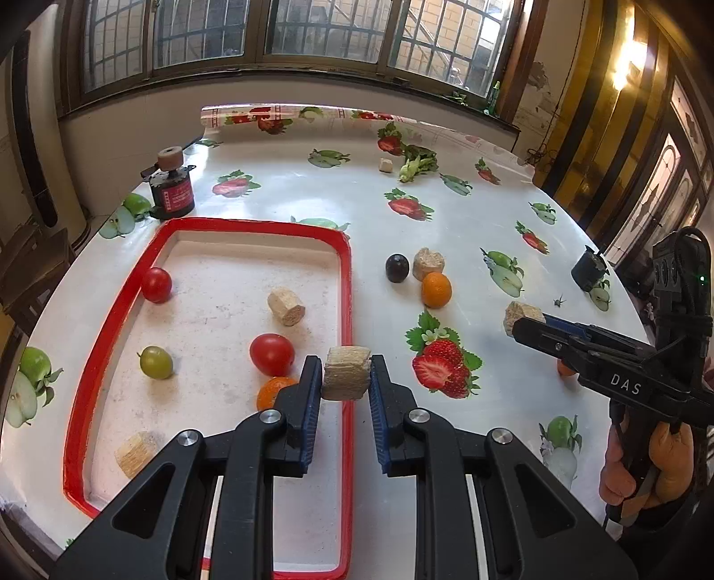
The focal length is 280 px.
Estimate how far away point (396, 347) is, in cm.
23.8
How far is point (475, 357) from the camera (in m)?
0.24
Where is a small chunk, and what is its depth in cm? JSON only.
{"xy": [346, 381], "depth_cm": 11.3}
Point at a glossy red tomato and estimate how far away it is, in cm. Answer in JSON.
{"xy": [271, 351], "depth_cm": 18.7}
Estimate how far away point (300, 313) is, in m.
0.23
